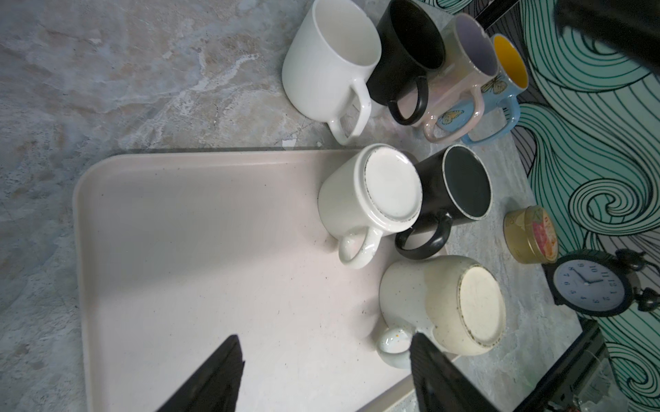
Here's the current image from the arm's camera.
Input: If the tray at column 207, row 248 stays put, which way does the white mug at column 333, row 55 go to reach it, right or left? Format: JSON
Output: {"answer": "left"}
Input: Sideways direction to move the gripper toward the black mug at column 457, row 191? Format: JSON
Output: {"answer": "right"}
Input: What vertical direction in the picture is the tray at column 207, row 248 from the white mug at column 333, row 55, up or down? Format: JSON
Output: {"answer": "down"}
